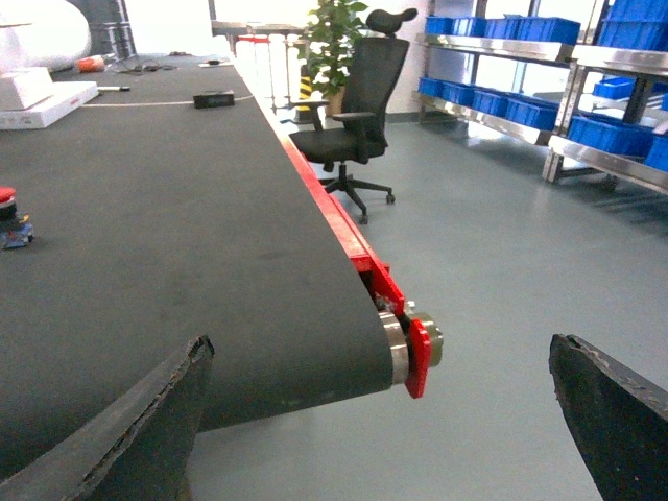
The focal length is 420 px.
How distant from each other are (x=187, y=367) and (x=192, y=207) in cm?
68.3

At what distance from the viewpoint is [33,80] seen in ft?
3.94

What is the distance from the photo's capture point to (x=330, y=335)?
447 mm

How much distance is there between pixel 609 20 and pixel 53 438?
3.06 m

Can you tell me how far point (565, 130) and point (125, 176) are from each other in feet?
9.34

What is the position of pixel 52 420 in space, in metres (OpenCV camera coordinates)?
(-0.251, 0.140, 0.364)

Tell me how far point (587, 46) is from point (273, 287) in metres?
2.83

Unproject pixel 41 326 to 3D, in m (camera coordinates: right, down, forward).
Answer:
(-0.317, 0.070, 0.442)

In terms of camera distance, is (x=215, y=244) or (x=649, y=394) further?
(x=215, y=244)

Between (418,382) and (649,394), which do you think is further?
(418,382)

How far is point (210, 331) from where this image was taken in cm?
43.9

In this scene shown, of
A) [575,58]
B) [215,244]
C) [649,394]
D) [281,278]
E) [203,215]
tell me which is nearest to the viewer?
[649,394]

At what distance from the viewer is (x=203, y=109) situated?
1388 millimetres

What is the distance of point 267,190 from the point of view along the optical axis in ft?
2.58

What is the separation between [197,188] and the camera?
2.603 ft

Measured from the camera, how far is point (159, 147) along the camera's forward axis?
1.01 metres

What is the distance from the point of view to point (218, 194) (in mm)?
769
